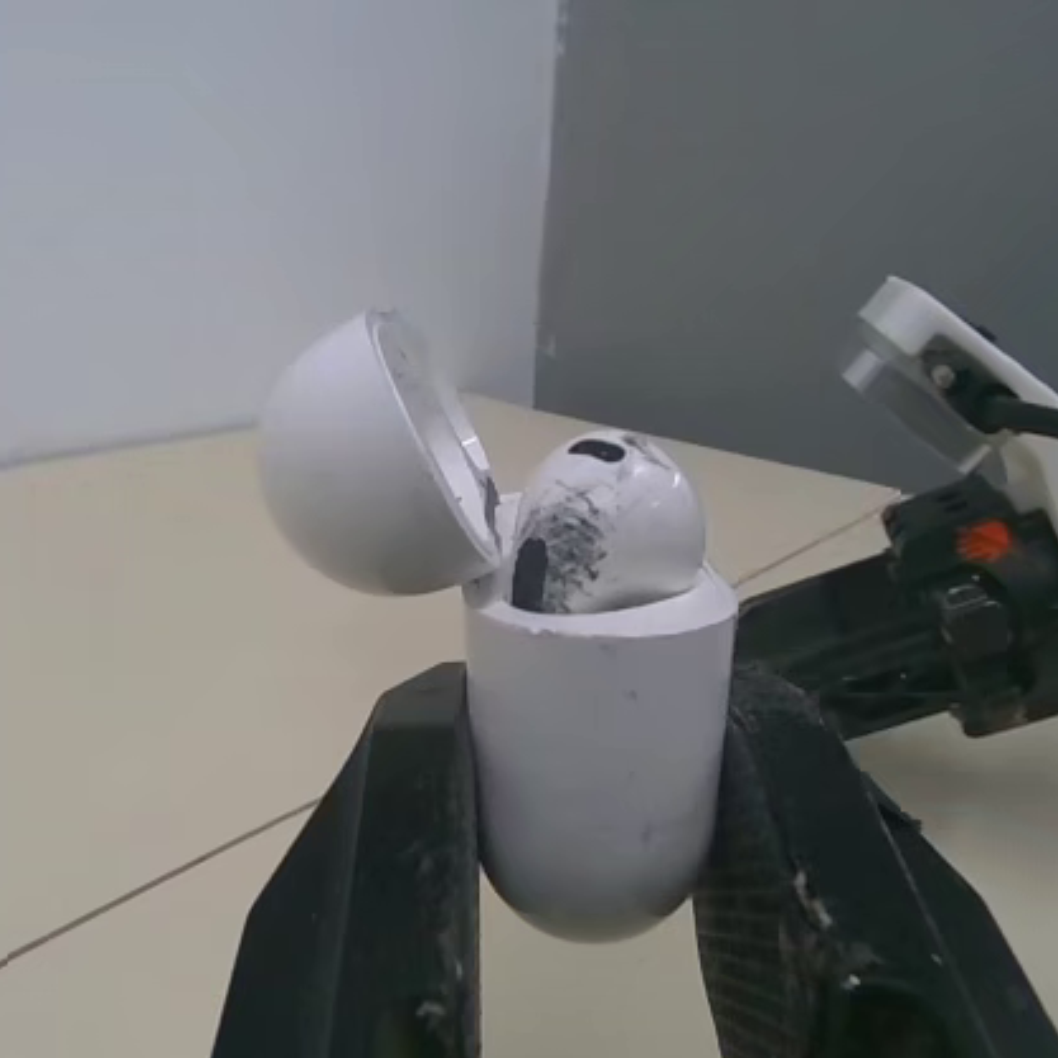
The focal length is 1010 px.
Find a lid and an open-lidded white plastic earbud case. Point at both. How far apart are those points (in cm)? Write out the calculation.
Lid: pixel (374, 468), depth ≈ 6.7 cm
Open-lidded white plastic earbud case: pixel (600, 709), depth ≈ 6.8 cm
Difference in the image plane ≈ 2.2 cm
Depth difference = 6.8 - 6.7 = 0.1 cm
Distance = √(difference in the image plane² + depth difference²) = √(2.2² + 0.1²) = 2.2 cm
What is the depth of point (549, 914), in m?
0.078
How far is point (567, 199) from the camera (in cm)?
86.7
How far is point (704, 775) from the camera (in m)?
0.074
